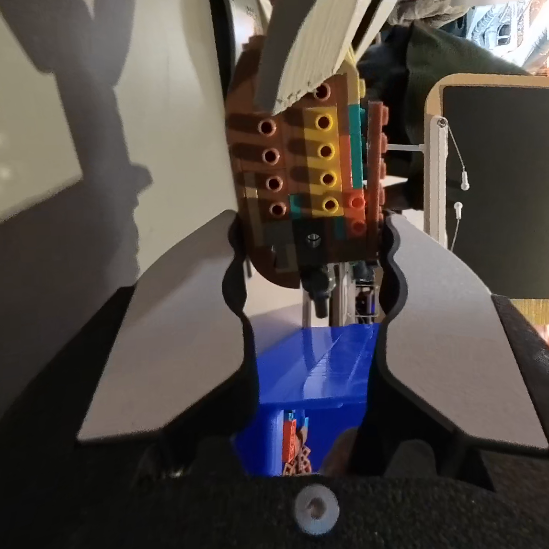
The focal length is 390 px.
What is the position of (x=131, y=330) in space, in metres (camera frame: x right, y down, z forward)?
(-0.029, 0.011, 0.085)

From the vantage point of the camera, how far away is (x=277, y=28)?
81mm

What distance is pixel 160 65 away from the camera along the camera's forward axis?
0.164m

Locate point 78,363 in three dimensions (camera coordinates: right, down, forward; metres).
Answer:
(-0.036, 0.016, 0.079)

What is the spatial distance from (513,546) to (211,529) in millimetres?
37

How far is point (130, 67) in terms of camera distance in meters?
0.146

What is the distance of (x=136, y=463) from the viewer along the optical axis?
6.3cm

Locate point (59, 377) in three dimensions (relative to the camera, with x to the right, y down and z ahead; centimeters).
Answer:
(-3.8, 1.8, 7.7)

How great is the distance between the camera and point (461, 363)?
7.3 cm

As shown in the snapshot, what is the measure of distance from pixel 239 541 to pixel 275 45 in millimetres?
91

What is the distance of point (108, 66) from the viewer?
13.6 centimetres

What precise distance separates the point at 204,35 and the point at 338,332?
0.919 feet

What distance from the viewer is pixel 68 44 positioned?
0.120 meters

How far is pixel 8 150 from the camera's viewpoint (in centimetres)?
10.6

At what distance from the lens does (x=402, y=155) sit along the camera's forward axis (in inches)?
33.89

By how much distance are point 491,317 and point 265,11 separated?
0.257 m
